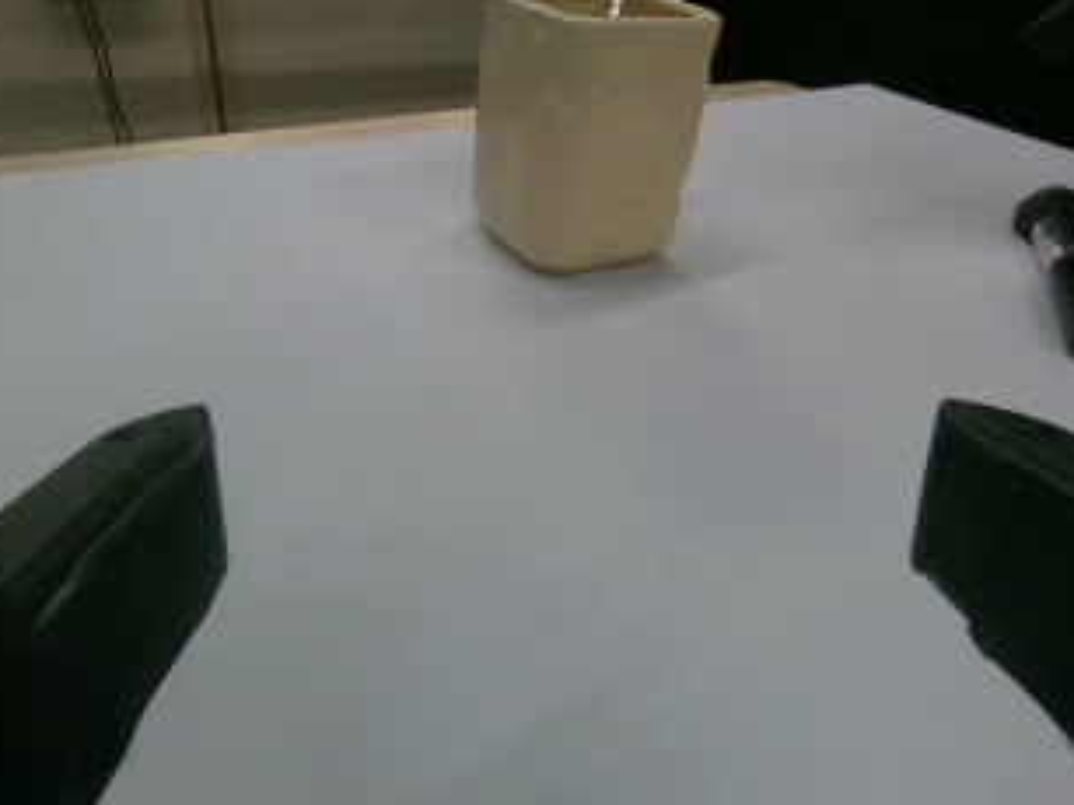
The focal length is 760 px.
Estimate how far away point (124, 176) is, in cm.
39.9
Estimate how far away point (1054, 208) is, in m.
0.409
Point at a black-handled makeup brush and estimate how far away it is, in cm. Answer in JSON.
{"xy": [1051, 215], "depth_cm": 40.8}
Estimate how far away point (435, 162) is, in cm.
44.9
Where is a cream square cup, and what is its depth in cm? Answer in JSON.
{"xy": [592, 78], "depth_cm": 28.9}
